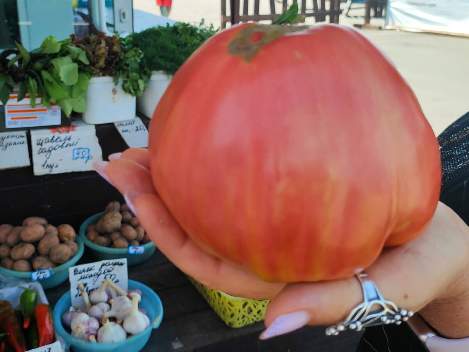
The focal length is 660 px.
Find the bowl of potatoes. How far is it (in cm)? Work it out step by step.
Pixel: (116, 235)
Edges: (83, 222), (154, 251)
Apparent size = sqrt((154 - 83)^2 + (251 - 222)^2) = 77 px
True size: about 14.9 cm
Distance from the camera = focal length * true size / apparent size = 660 * 14.9 / 77 = 127.7 cm
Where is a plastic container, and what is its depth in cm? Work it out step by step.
Pixel: (232, 306)
Edges: (187, 275), (263, 318)
Apparent size = sqrt((263 - 187)^2 + (318 - 275)^2) = 87 px
True size: about 15.1 cm
Distance from the camera = focal length * true size / apparent size = 660 * 15.1 / 87 = 114.6 cm
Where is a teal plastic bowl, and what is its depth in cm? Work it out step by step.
Pixel: (110, 251)
Edges: (79, 232), (145, 259)
Apparent size = sqrt((145 - 79)^2 + (259 - 232)^2) = 71 px
True size: about 13.9 cm
Distance from the camera = focal length * true size / apparent size = 660 * 13.9 / 71 = 129.2 cm
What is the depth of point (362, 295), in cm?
66.9
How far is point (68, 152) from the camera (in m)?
1.242
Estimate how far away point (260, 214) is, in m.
0.636
